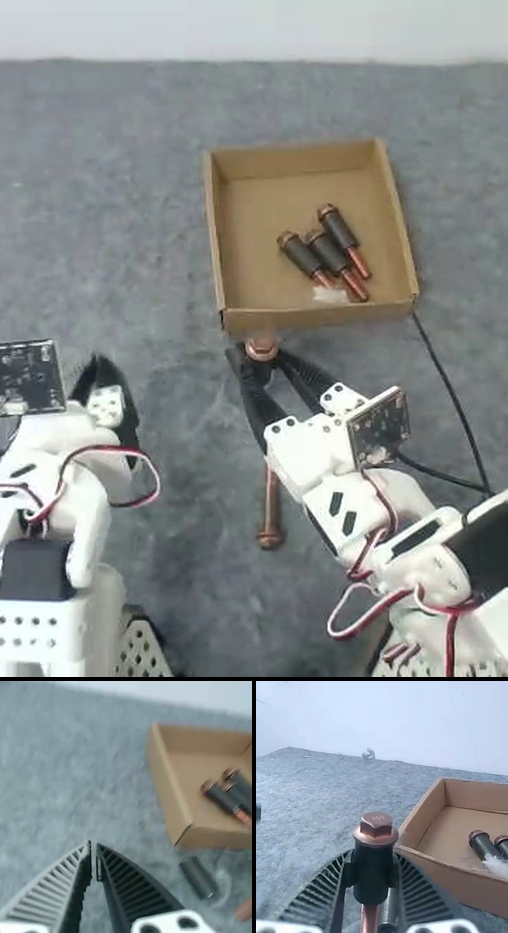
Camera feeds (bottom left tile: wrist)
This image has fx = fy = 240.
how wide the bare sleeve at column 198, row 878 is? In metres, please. Something like 0.019 metres.
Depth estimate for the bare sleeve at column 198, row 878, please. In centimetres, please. Close to 19.7 centimetres.
